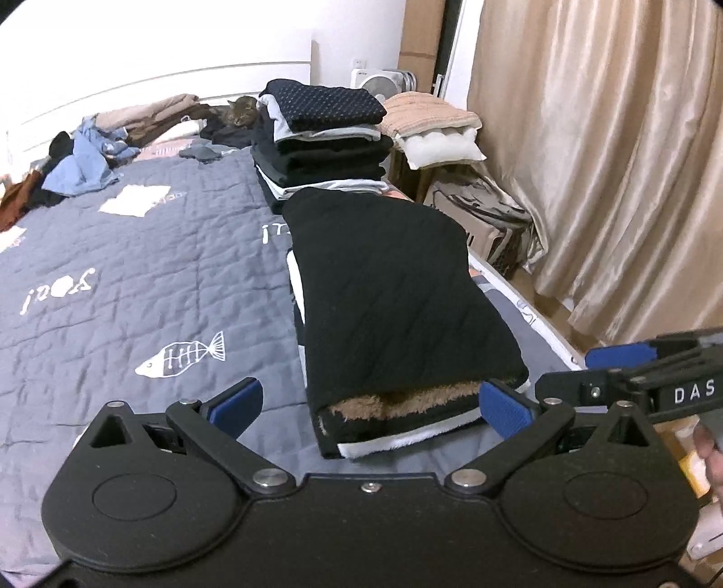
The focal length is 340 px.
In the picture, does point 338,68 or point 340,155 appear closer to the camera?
point 340,155

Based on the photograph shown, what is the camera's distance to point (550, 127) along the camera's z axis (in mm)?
974

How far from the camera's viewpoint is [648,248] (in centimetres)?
71.7

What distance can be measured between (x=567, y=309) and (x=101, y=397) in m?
1.33

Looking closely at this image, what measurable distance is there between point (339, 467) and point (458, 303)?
22.1 centimetres

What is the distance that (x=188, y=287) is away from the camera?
48.5 centimetres

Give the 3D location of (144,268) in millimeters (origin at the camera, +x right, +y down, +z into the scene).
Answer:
(-407, -54, 510)

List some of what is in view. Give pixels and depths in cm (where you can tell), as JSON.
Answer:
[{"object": "crate", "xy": [476, 232], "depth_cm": 122.4}, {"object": "cat", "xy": [239, 115], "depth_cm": 114.8}, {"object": "grey bedspread", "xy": [135, 271], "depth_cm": 50.3}, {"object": "blue garment", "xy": [86, 167]}, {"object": "curtain", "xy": [609, 158], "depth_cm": 78.1}, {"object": "folded black quilted garment", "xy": [398, 289], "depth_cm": 37.6}]

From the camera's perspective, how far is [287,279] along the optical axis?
1.713 feet

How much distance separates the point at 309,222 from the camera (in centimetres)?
46.9

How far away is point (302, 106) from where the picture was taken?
0.63m

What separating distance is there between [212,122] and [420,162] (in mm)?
934

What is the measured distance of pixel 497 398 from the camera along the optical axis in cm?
11.3

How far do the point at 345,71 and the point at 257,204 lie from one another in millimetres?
1390

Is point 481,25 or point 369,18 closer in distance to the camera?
point 481,25

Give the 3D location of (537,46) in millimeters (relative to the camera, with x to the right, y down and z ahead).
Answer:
(619, -933, 877)

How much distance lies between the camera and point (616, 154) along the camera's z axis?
76.4 cm
